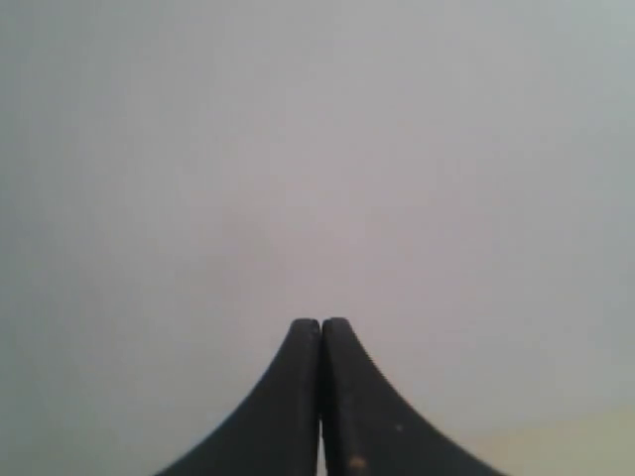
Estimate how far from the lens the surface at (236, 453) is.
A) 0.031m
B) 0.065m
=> B) 0.065m
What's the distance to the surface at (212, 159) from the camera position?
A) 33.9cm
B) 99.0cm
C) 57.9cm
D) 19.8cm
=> C) 57.9cm
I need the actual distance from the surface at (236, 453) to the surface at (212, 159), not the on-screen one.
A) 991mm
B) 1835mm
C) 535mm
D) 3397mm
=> C) 535mm
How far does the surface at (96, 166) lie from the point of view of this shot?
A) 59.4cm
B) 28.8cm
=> A) 59.4cm
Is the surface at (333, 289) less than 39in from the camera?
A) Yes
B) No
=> A) Yes
